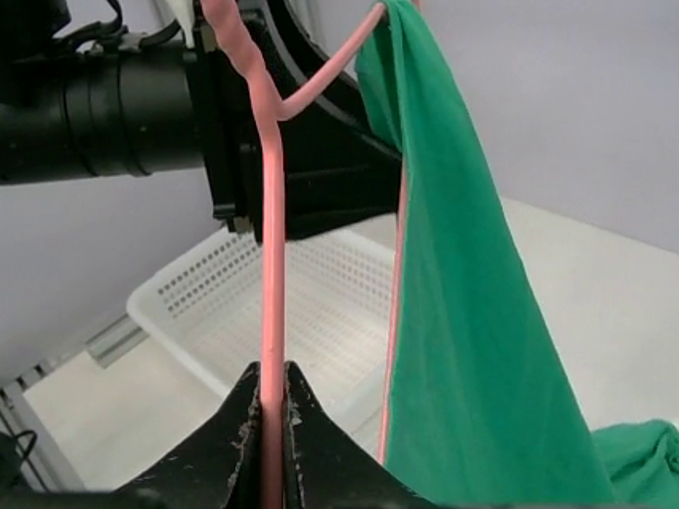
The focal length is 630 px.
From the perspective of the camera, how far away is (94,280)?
0.935 m

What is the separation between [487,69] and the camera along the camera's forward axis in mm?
852

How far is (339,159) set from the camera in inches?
10.30

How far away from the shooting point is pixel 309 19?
40.58 inches

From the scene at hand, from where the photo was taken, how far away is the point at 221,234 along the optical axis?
2.742 ft

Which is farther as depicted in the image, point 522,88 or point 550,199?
point 550,199

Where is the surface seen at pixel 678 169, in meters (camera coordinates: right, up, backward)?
(0.383, 0.095, -0.742)

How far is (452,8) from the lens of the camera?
83.8 centimetres

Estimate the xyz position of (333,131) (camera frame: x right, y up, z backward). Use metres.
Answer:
(-0.003, 0.049, -0.254)

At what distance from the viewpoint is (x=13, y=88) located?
9.55 inches

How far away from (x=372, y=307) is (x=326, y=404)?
0.144m

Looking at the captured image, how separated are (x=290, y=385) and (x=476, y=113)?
2.771 feet

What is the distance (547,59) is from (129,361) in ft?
2.170

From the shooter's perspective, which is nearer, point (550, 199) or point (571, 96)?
point (571, 96)

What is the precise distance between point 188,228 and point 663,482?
2.473 feet

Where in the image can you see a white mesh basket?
(336, 296)

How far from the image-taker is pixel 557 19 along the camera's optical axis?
29.28 inches

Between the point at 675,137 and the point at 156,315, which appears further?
the point at 156,315
